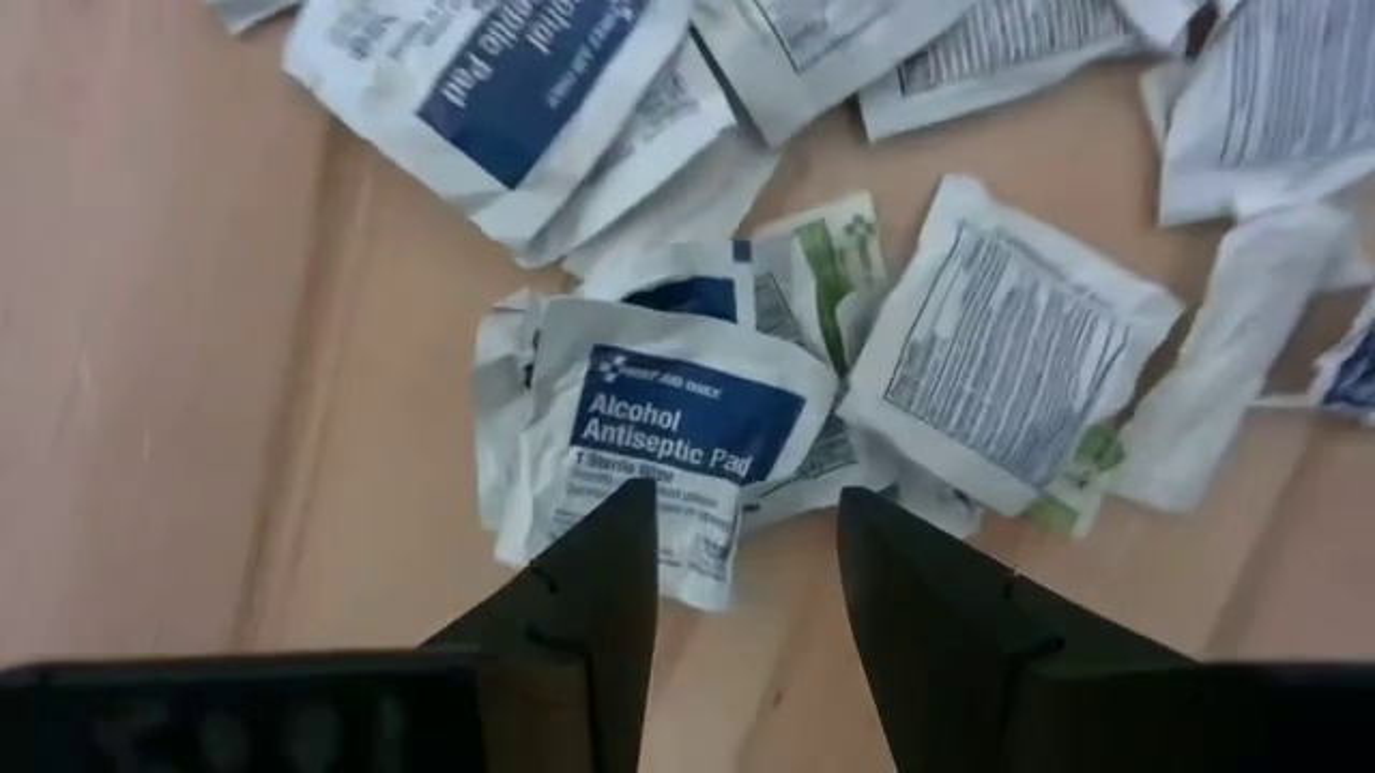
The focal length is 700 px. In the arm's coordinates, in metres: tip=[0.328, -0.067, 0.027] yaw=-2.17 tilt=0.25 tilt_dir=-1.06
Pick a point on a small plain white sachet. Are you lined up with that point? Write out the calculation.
Small plain white sachet: pixel (1019, 329)
Where the gripper would land: (746, 497)
Gap right in the picture ≈ 0.046 m
Gap up in the picture ≈ 0.029 m
Picture right, in the arm's axes = (cos(yaw), sin(yaw)) = (cos(-2.17), sin(-2.17)) = (-0.564, -0.826)
Picture up, in the arm's axes = (-sin(yaw), cos(yaw)) = (0.826, -0.564)
Move = gap right × picture right + gap up × picture up = 0.046 × (-0.564, -0.826) + 0.029 × (0.826, -0.564) = (-0.002, -0.054) m
Goal = tip + move = (0.328, -0.067) + (-0.002, -0.054) = (0.326, -0.121) m
Length of the move = √((-0.002)² + (-0.054)²) = 0.054 m
Lined up (within 0.02 m)? 0.054 ≥ 0.02, so no
